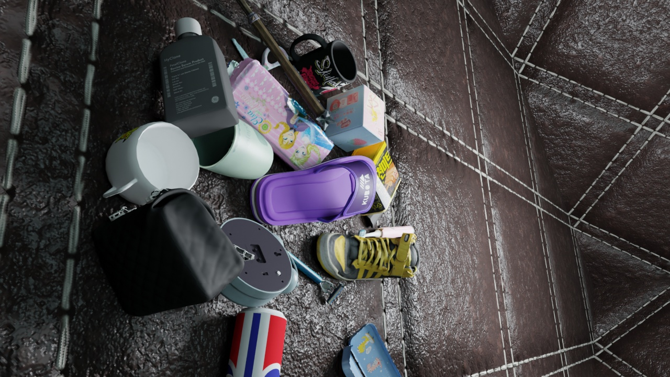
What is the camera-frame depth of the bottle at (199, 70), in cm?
64.5
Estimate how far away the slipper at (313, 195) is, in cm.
80.0
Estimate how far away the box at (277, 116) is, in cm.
78.9
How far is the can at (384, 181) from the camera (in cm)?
99.5
